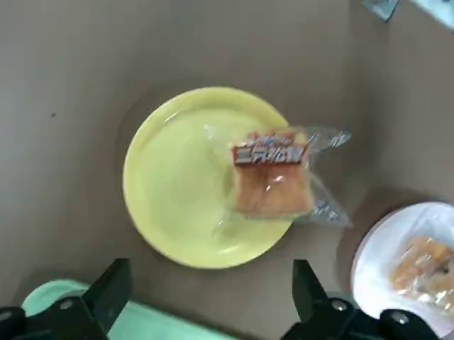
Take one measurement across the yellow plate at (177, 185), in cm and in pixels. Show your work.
True size ≈ 18.3 cm
Edges: (204, 88), (208, 268)
Apparent size = sqrt((208 - 204)^2 + (268 - 88)^2) = 180 px
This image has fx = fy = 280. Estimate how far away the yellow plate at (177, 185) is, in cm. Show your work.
Depth = focal length * true size / apparent size = 280 * 18.3 / 180 = 28.5 cm
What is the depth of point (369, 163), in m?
0.33
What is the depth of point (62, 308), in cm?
9.4
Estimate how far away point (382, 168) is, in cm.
32.9
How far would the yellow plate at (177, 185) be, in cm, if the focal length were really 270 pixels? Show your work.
Depth = focal length * true size / apparent size = 270 * 18.3 / 180 = 27.4 cm
